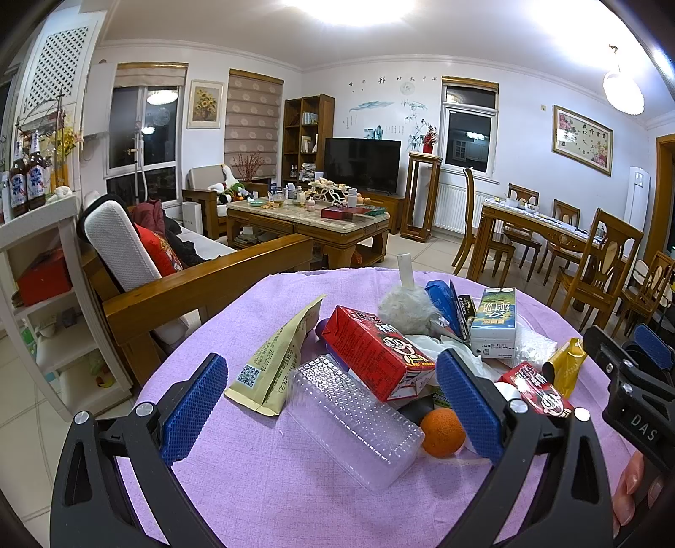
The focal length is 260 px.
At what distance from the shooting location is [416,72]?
2674 millimetres

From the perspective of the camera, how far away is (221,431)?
0.17 m

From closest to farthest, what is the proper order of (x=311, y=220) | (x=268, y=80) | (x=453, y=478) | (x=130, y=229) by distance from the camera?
(x=453, y=478)
(x=130, y=229)
(x=311, y=220)
(x=268, y=80)

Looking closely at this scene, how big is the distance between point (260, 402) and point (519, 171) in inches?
143.92

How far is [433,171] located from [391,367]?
10.583 feet

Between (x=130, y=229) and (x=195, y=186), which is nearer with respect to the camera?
(x=130, y=229)

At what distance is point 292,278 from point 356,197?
1.78 meters

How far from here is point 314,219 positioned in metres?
1.83

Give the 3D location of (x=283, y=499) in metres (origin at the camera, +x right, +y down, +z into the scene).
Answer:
(-0.032, 0.143, 0.125)

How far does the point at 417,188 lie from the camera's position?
3.20 metres

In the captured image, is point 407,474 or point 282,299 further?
point 282,299

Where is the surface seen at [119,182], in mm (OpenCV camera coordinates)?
(-2465, -1151, 2096)

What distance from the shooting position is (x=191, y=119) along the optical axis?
2.56m

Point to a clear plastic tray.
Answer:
(354, 421)

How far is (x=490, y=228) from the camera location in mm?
1633

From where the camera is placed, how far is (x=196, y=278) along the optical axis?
2.367 ft

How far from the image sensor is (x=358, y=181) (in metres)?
3.46

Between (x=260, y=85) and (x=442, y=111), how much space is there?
275.1cm
